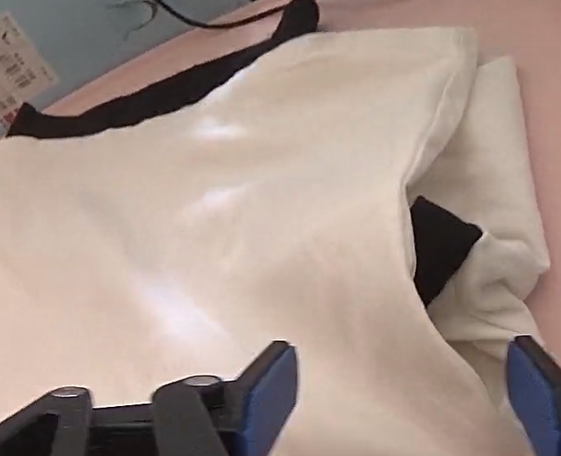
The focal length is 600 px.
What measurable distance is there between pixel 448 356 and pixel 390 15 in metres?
0.238

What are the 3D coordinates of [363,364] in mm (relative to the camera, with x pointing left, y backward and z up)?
(-24, -176, -40)

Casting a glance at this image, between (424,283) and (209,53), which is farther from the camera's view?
(209,53)

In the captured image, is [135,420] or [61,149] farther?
[61,149]

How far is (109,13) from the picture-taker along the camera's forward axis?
1.372 feet

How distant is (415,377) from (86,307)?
0.175 meters

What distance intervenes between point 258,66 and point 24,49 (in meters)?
0.242

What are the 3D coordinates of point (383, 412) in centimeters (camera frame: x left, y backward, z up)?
(-2.9, -17.1, -5.4)

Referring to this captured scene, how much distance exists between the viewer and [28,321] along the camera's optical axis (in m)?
0.301

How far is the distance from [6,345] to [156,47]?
9.69 inches

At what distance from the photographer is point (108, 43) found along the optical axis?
437 mm

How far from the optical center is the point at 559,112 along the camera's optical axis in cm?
23.7

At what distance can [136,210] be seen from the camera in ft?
0.985

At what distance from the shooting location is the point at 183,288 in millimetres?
245

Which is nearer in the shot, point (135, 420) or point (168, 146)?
point (135, 420)

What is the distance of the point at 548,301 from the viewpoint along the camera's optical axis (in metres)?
0.191

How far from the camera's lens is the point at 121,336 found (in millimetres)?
240
